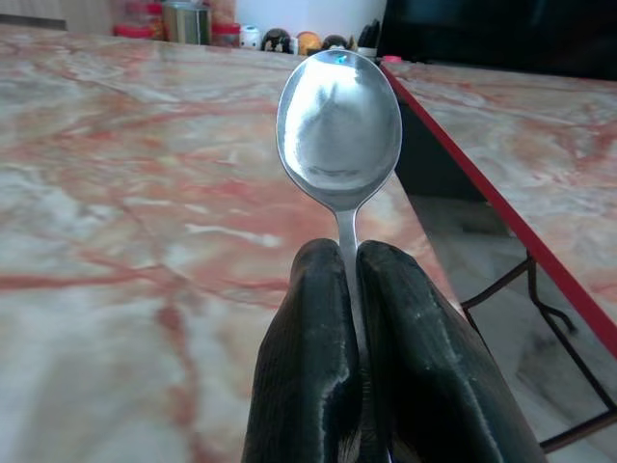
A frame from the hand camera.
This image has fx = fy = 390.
The distance between the camera and the metal spoon at pixel (337,125) comes out to 0.13m.
From the lens, the spot at (210,95) is about 0.56m away.
From the look of it, the spot at (336,337) is 0.06m from the camera.
Relative to the camera, the spot at (198,440) sits at a depth of 0.17m.
The spot at (210,95) and the spot at (336,337) sit about 0.56m from each other.
The camera sees the spot at (496,85) at a depth of 0.84m.
The distance between the lens and the spot at (2,56) is 0.62m.
Taking depth into account, the spot at (2,56) and the metal spoon at pixel (337,125) are 0.73m apart.
